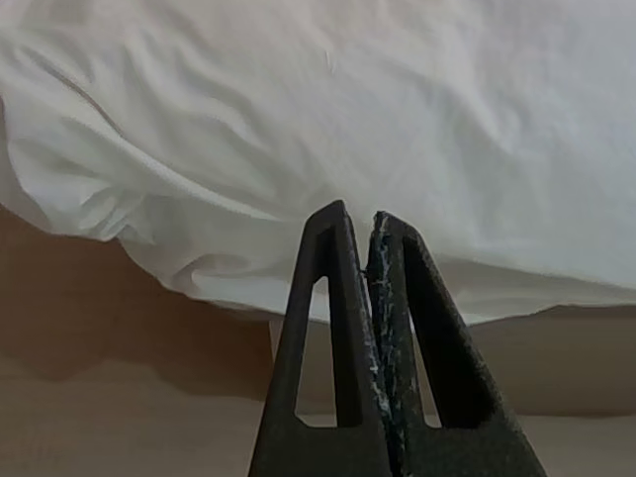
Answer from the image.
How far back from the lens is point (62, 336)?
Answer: Maybe 1095mm.
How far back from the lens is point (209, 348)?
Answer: Maybe 1063mm.
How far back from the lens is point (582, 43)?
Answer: Maybe 551mm.
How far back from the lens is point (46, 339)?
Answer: Maybe 1093mm.
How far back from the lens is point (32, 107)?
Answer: Maybe 528mm.
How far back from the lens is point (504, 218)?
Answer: Maybe 565mm.
